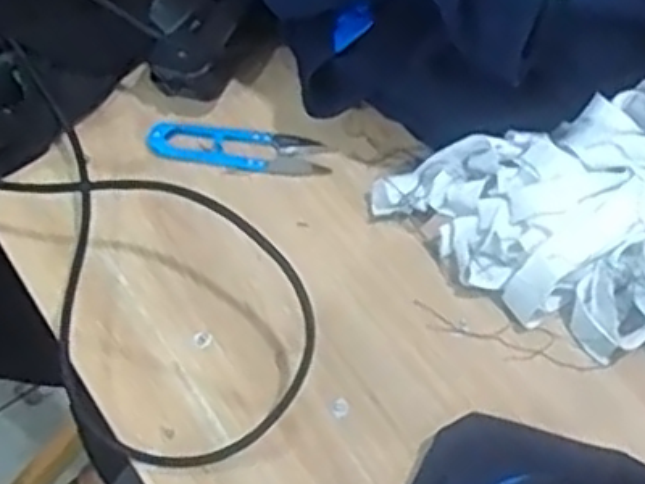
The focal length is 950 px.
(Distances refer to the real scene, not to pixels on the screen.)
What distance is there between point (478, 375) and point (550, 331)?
5.2 centimetres

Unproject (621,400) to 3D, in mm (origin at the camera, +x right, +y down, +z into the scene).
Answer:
(171, 91, 531)

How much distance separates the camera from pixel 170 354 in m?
0.564

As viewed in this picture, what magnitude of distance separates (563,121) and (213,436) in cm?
27.6

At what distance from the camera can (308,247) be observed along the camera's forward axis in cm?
59.4

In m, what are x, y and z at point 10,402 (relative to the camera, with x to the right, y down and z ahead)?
(-0.432, 0.224, 1.343)

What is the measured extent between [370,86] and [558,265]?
0.517 feet

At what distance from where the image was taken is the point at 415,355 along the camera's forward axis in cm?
54.9

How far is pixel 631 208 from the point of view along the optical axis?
534 mm

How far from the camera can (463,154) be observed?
0.584 metres

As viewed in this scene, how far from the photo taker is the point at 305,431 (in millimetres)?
535

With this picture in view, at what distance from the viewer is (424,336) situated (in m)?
0.555

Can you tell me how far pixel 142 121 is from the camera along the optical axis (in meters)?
0.638

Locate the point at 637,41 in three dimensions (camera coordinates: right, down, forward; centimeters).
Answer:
(17.7, -11.2, 52.2)

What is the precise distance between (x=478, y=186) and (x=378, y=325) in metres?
0.106

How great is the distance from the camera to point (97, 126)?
0.639 meters

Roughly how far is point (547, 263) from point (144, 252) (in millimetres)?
246

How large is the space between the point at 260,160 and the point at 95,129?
11.3cm
